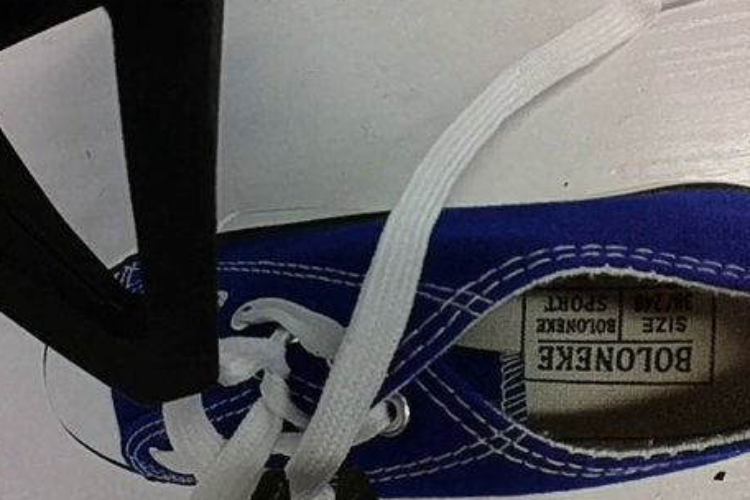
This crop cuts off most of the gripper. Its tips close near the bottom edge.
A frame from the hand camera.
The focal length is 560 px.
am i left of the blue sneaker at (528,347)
Yes
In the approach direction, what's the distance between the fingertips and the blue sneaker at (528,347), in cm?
Approximately 4.3 cm
